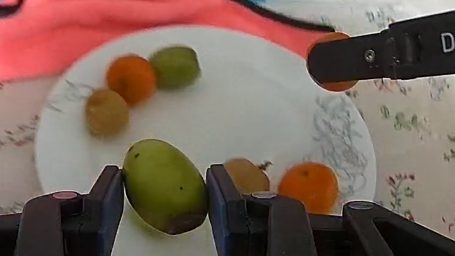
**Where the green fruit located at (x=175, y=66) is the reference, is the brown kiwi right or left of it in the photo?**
left

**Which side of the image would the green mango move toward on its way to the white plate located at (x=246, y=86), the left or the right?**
right

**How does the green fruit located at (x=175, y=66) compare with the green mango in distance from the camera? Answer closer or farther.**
farther

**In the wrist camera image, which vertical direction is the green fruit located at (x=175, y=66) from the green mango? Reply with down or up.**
up

